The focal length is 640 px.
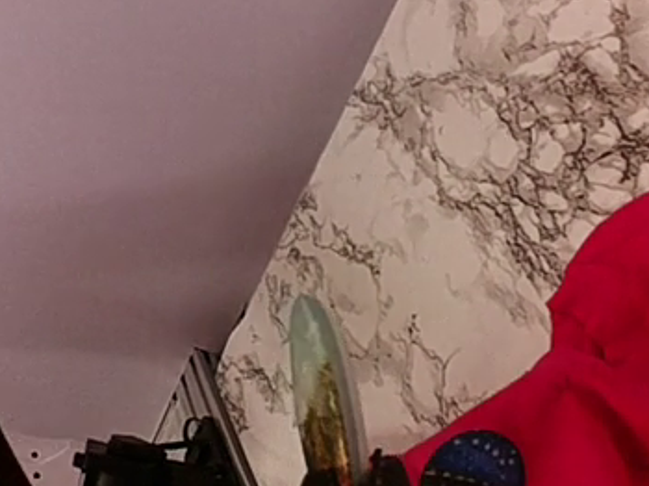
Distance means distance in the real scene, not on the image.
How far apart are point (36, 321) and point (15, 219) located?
12.8 cm

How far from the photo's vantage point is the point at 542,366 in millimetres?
245

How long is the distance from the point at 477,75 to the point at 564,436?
31.3 centimetres

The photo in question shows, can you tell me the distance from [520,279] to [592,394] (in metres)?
0.145

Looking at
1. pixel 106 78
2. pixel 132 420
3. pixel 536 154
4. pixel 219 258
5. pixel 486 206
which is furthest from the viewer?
pixel 132 420

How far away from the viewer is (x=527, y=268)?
1.212 ft

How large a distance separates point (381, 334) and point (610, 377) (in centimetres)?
25.0

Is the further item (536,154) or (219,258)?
(219,258)

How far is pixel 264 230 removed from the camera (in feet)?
2.445

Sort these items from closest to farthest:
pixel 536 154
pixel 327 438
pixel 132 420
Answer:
pixel 327 438
pixel 536 154
pixel 132 420

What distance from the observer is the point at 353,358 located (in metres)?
0.493

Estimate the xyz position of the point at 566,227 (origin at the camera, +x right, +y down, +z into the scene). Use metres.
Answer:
(0.139, -0.007, 0.351)

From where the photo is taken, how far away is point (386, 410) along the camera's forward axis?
0.440m

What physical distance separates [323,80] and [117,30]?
0.233m

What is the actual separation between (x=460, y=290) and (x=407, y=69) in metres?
0.235

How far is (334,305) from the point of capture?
53.8 centimetres

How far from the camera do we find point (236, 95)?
2.201ft

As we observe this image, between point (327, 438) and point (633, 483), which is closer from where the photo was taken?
point (327, 438)

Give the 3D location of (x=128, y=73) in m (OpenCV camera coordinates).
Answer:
(-0.203, -0.172, 0.622)

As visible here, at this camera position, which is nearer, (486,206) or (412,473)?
(412,473)

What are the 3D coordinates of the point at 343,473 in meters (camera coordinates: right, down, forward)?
(0.003, 0.034, 0.090)

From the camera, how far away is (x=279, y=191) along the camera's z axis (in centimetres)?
73.2

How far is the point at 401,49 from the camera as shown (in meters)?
0.574
